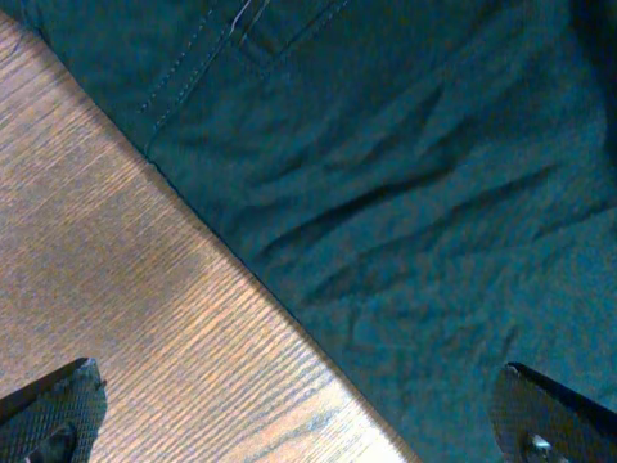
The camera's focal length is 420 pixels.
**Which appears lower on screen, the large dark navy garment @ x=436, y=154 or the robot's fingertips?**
The robot's fingertips.

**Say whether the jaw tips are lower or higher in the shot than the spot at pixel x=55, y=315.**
Lower.

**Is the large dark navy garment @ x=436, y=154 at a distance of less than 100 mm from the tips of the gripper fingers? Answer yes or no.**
No.

